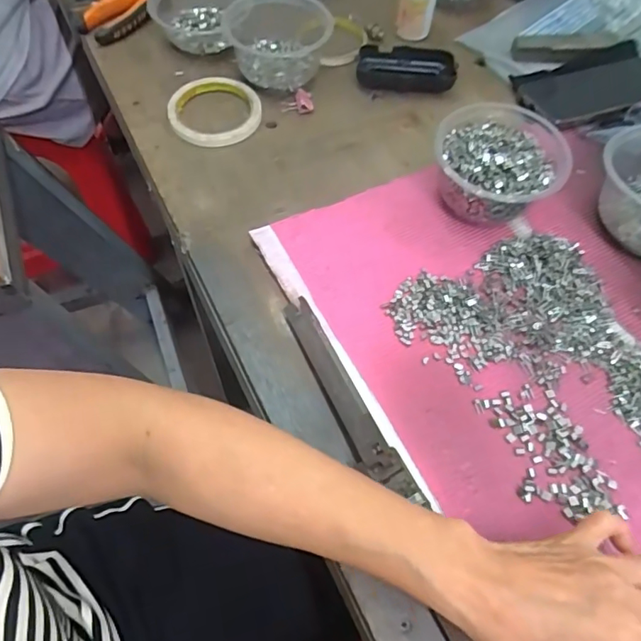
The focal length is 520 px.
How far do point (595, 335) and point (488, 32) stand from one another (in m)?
0.442

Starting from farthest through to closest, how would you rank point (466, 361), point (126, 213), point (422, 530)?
1. point (126, 213)
2. point (466, 361)
3. point (422, 530)

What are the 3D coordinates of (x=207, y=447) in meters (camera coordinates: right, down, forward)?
(-0.065, 0.073, 0.298)

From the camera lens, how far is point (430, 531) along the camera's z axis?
0.970 ft

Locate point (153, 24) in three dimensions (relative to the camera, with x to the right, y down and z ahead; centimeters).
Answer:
(-19.1, -33.9, 59.3)

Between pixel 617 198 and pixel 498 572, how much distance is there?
366 millimetres

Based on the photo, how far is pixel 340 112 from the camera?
1.870 ft

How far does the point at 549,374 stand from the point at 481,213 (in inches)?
5.94

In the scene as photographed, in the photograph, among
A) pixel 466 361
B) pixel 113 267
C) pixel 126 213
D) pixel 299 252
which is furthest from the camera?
pixel 126 213

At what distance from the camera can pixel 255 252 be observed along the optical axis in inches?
18.58

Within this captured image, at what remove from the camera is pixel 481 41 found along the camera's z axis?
661mm

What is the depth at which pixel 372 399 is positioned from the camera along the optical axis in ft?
1.288

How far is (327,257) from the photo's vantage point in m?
0.457

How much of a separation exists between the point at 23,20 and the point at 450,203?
2.520ft

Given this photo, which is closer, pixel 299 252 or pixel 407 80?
pixel 299 252

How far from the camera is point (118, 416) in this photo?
0.938 ft

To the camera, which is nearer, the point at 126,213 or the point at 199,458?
the point at 199,458

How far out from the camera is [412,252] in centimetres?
46.2

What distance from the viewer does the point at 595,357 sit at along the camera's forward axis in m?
0.418

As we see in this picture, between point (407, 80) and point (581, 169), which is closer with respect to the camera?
point (581, 169)

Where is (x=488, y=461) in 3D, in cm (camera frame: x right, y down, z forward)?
(12.2, 10.3, 37.7)

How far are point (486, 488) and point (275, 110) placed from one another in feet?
1.414

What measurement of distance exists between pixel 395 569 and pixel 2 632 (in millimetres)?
190
